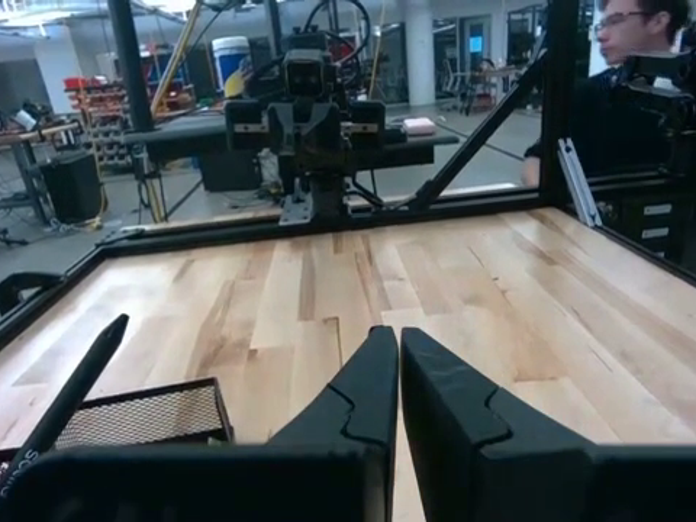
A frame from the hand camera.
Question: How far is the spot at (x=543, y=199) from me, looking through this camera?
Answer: Roughly 69.2 centimeters from the viewpoint.

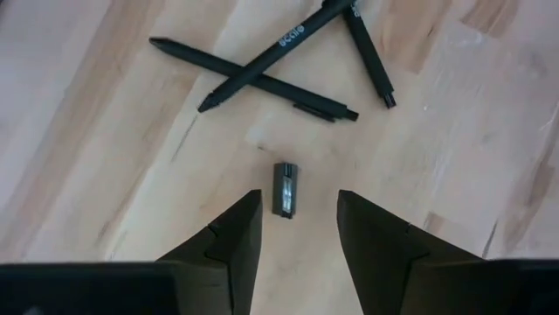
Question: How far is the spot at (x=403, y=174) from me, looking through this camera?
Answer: Roughly 18.6 centimeters from the viewpoint.

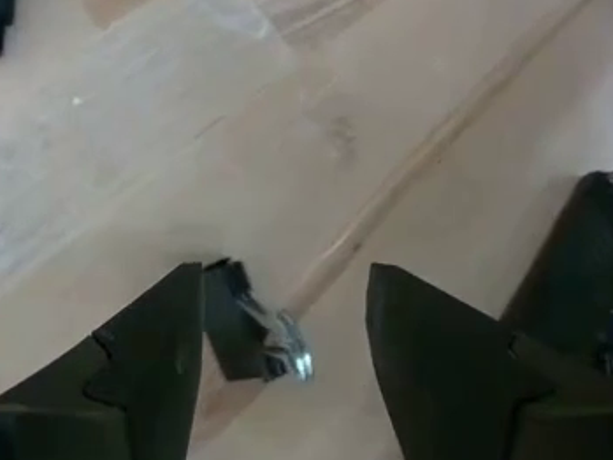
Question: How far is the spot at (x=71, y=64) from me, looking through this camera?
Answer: Roughly 14.9 centimeters from the viewpoint.

